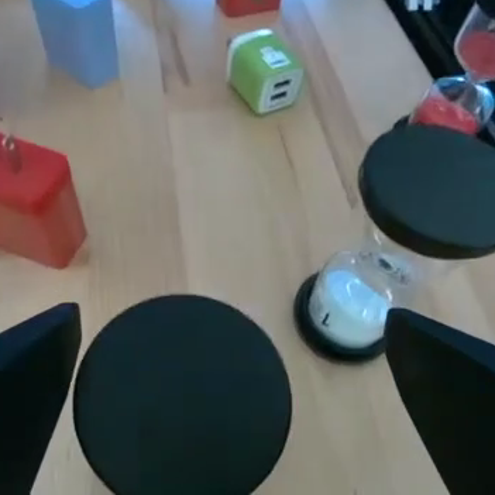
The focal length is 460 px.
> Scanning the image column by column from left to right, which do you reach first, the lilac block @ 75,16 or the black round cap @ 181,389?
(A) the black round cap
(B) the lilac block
B
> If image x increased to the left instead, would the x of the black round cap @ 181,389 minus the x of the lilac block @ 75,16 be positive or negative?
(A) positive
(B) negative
B
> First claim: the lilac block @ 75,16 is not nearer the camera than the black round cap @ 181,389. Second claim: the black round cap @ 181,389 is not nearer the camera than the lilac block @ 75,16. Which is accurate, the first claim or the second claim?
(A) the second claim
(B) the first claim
B
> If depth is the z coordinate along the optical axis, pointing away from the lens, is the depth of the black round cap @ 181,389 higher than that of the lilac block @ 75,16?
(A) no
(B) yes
A
